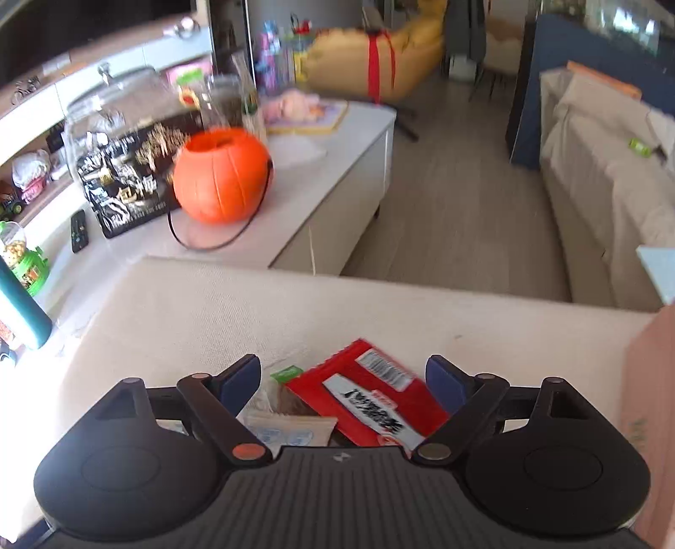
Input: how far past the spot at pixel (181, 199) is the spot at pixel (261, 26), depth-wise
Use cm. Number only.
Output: 170.1
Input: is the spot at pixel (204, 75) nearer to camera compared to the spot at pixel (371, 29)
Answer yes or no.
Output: yes
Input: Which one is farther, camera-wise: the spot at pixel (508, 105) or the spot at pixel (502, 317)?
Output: spot at pixel (508, 105)
